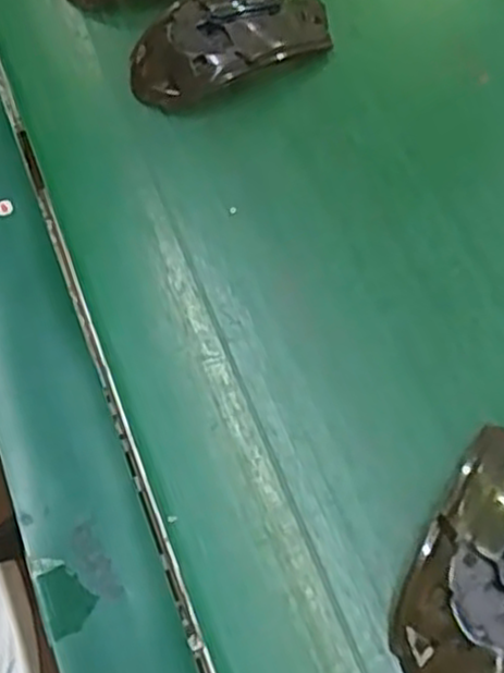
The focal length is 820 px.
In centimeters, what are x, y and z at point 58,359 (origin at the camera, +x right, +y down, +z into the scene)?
(-8.6, 1.0, 36.1)

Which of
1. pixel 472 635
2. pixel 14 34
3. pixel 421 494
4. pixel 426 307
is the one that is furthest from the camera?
pixel 14 34

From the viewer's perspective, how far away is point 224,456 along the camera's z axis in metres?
0.348

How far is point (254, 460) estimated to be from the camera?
0.349 metres

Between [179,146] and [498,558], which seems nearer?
[498,558]

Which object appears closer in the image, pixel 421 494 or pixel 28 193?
pixel 421 494

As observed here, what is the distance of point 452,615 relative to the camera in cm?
31.1

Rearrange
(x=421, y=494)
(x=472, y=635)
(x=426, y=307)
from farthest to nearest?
1. (x=426, y=307)
2. (x=421, y=494)
3. (x=472, y=635)

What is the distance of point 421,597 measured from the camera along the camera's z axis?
0.317 meters

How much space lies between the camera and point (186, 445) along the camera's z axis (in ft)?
1.142

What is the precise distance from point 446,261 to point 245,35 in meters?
0.150

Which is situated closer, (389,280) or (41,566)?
(41,566)

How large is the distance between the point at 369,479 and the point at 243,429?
5.5cm

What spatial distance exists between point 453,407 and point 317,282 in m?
0.080

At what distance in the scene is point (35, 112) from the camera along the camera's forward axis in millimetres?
419

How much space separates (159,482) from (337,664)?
96 mm

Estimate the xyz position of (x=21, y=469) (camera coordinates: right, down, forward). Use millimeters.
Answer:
(-96, 55, 339)

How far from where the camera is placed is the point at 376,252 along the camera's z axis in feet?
1.281

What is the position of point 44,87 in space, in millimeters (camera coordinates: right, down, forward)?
(-112, -134, 425)

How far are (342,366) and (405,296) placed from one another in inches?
1.88

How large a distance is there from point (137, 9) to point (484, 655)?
34.9 centimetres

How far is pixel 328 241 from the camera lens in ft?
1.276

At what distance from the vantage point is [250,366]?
0.366 meters
